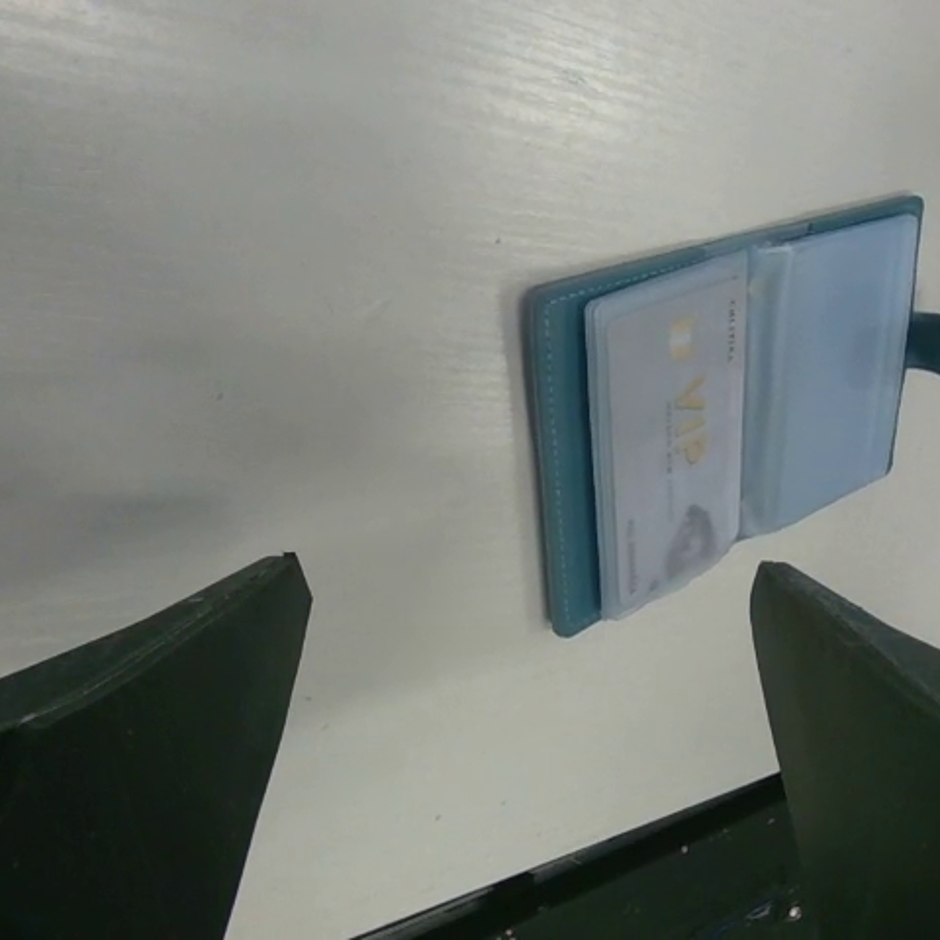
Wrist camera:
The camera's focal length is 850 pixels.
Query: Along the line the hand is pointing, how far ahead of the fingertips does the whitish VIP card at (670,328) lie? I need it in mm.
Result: The remaining forward travel before the fingers are even with the whitish VIP card at (670,328) is 94 mm.
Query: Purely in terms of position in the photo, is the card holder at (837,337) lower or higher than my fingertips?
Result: The card holder at (837,337) is higher in the photo.
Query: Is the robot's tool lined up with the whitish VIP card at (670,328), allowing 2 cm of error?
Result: no
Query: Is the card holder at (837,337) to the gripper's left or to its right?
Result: With the gripper as reference, the card holder at (837,337) sits to the right.
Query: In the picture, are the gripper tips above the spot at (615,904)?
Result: Yes.
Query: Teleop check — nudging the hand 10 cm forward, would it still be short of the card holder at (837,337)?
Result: yes
